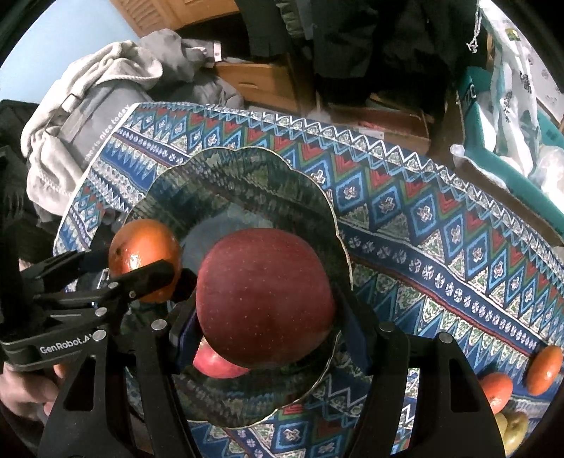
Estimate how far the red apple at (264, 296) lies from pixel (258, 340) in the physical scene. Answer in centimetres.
1.8 cm or so.
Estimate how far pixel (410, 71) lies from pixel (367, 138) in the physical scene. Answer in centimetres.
30.4 cm or so.
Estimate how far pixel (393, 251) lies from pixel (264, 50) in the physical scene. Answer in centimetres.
47.4 cm or so.
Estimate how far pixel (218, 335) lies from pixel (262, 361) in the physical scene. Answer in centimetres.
2.1 cm or so.
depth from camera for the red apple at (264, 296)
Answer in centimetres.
Its depth is about 7.4 cm.
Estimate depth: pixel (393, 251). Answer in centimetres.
Somewhere near 14.6 cm.
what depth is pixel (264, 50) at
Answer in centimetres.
36.0 cm or so.
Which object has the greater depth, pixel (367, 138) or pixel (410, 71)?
Farther: pixel (410, 71)
